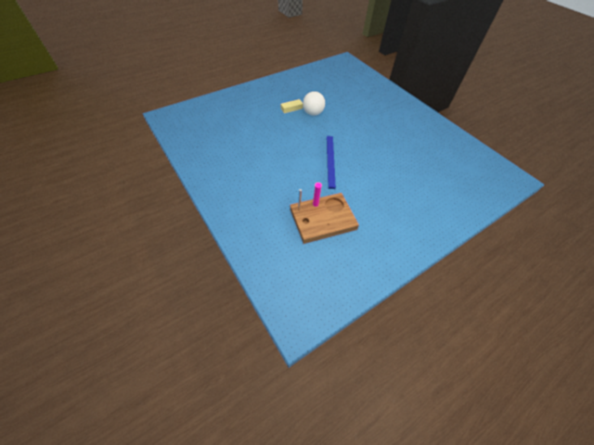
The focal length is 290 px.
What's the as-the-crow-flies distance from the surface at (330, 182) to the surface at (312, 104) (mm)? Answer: 275 millimetres
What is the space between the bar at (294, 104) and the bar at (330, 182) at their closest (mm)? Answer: 155 millimetres
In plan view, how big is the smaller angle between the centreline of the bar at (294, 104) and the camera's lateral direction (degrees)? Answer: 25°
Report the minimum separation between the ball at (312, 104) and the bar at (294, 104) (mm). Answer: 9 millimetres
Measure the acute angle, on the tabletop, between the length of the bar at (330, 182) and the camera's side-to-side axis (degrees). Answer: 88°
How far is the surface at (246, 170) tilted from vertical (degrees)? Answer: 90°
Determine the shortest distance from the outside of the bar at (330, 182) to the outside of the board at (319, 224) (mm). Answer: 28 millimetres
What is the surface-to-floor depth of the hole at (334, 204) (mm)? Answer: 9 millimetres
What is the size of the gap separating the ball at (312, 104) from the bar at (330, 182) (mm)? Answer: 91 millimetres
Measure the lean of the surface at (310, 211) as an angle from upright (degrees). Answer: 90°
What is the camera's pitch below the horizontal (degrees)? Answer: 55°
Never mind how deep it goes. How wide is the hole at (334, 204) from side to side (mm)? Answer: 44 millimetres
